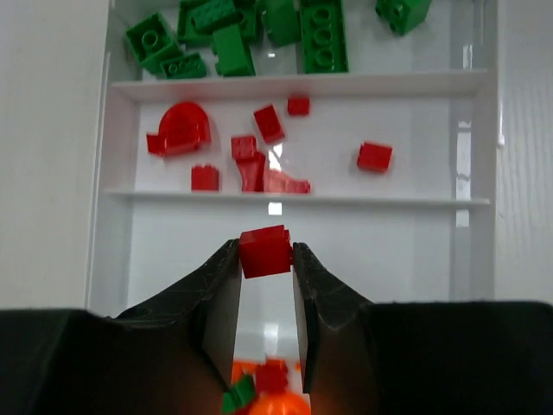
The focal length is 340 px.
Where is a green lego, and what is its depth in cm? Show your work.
Pixel: (152, 41)
Endpoints: (141, 22), (163, 60)
Size in pixels = √((163 − 141)² + (60 − 22)²) = 44 px
Actual size ≈ 3.5 cm
Distance from the camera = focal length × actual size / size in pixels = 340 × 3.5 / 44 = 27.0 cm
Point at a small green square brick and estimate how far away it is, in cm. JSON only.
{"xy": [213, 15], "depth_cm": 24.7}
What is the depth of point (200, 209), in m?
0.264
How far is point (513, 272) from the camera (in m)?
0.222
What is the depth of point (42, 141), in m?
0.308
